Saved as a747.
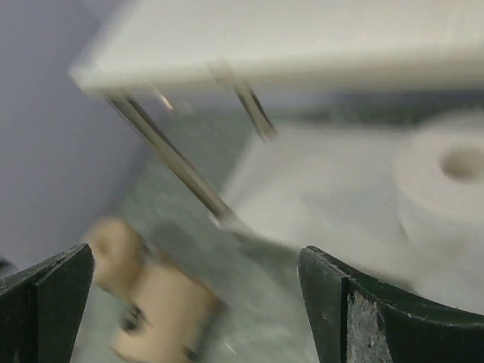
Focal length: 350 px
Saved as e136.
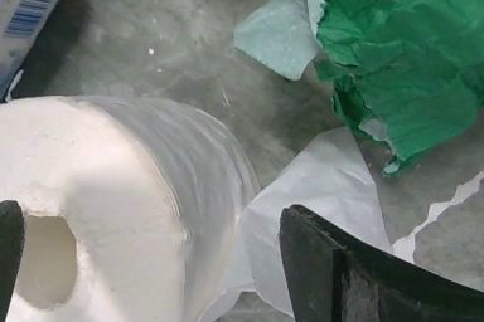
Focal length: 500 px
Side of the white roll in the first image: right.
